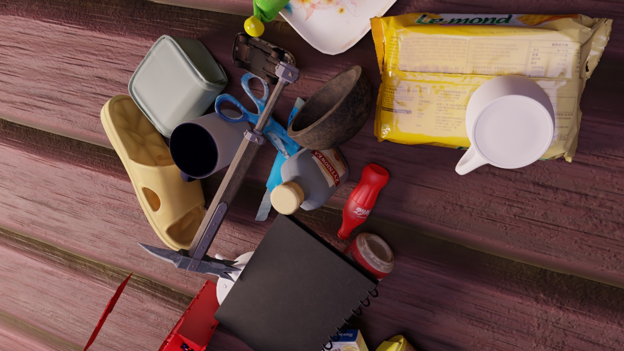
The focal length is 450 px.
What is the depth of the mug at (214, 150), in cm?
64.8
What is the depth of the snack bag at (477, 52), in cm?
50.8
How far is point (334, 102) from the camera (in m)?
0.530
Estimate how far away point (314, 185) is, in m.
0.543
